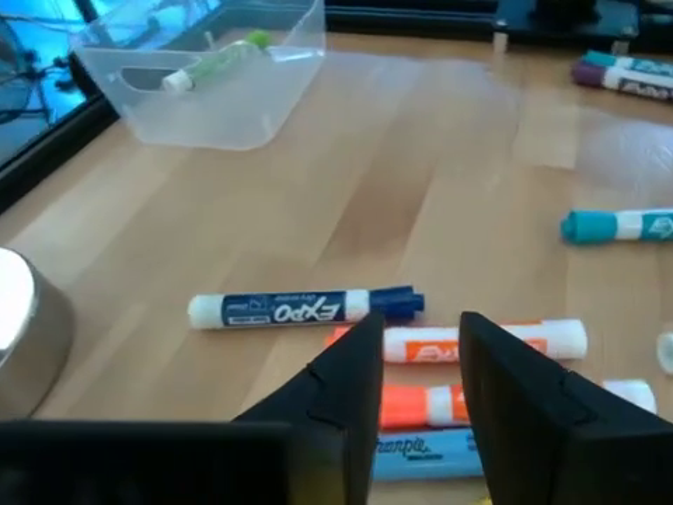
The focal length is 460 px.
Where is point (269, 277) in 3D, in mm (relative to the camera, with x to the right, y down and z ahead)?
(-38, 14, 269)

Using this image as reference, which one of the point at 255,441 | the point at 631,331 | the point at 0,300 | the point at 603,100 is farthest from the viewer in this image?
the point at 603,100

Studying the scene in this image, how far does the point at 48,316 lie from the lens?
246mm

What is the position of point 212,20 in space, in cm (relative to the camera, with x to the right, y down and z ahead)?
(-12.8, -24.1, 48.7)

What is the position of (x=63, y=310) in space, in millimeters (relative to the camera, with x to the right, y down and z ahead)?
(-149, 32, 263)

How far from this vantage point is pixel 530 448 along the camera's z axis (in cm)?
6.5

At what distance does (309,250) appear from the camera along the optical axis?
28.0cm

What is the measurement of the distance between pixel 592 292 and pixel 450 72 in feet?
0.834

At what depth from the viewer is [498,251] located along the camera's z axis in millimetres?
257

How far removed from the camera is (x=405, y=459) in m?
0.175

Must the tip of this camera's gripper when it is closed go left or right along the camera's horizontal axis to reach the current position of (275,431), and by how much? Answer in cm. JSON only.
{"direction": "left", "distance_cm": 2.6}

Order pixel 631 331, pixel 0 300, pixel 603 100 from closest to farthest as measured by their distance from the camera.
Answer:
pixel 631 331 → pixel 0 300 → pixel 603 100

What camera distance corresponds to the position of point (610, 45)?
0.380m

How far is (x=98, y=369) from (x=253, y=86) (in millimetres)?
206

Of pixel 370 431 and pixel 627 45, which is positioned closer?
pixel 370 431

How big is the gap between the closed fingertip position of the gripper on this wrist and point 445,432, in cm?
9.4

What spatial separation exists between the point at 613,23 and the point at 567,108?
11.7 cm

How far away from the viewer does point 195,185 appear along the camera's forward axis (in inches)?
13.32

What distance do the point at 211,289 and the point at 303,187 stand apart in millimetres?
97

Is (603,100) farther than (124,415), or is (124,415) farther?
(603,100)

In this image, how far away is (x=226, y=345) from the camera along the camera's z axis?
9.52 inches

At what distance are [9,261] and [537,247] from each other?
11.48 inches

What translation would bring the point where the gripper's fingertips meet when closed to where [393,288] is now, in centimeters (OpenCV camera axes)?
(0.9, -0.2, 12.6)

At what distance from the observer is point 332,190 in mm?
315

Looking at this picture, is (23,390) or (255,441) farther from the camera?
(23,390)

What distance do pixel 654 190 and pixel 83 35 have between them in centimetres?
40.9

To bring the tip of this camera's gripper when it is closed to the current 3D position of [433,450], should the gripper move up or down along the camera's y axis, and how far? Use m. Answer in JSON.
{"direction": "down", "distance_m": 0.058}
